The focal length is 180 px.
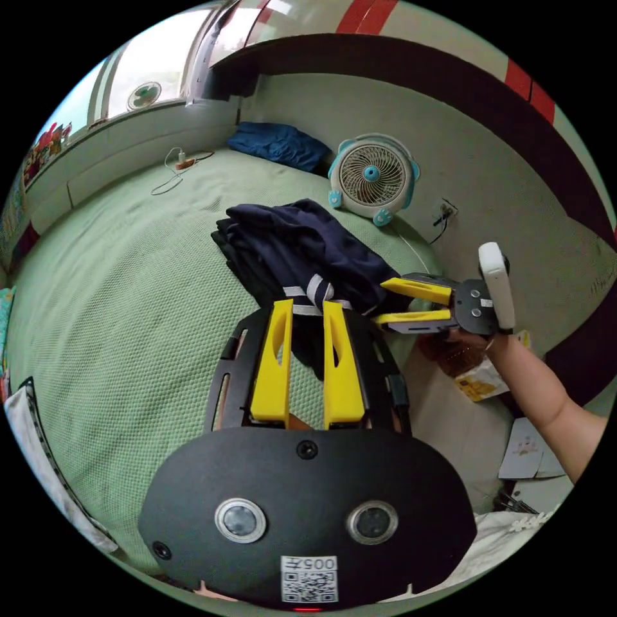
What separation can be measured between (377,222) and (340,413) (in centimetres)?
62.3

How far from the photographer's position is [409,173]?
0.42 meters

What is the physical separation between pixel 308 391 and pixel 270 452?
22.2 centimetres

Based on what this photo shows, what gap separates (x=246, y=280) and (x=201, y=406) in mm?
215

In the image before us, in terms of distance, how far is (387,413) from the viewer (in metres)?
0.06

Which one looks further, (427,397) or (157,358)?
(427,397)

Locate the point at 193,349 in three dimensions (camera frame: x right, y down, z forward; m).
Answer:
(-0.185, 0.057, 0.242)

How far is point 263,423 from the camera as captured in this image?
0.06 metres

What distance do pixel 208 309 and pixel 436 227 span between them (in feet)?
3.12

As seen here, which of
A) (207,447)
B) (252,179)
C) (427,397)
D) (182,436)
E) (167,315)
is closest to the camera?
(207,447)

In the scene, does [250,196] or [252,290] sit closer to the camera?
[252,290]

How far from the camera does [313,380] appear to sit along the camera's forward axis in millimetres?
266

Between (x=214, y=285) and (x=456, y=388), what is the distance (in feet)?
4.96

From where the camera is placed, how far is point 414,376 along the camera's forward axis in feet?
3.23

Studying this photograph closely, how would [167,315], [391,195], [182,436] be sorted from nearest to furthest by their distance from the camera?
[182,436] < [167,315] < [391,195]

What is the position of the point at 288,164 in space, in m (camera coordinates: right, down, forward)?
(-0.129, -0.788, 0.769)

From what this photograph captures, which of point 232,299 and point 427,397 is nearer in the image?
point 232,299

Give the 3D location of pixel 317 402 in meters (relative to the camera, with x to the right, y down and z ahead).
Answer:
(0.007, 0.133, 0.250)

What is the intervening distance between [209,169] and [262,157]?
33.7 centimetres

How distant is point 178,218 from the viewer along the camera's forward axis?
0.39 m

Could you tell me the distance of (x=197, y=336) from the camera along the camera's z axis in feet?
0.83

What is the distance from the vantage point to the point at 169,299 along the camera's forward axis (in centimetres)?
27.0

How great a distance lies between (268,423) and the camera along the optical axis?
0.206ft
